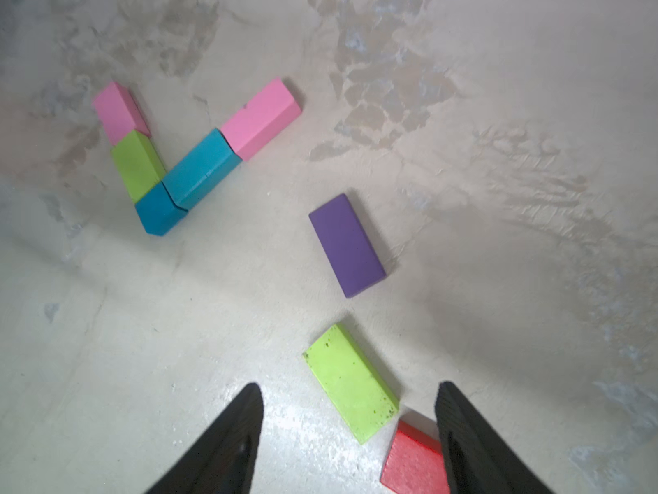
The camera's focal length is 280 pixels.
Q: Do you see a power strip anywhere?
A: no
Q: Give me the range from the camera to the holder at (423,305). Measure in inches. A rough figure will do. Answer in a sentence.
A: I don't see the holder anywhere in the frame.
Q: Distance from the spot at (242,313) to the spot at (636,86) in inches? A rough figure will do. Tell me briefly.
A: approx 12 inches
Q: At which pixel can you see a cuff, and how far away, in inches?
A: I can't see the cuff here.
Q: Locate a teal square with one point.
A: (159,212)
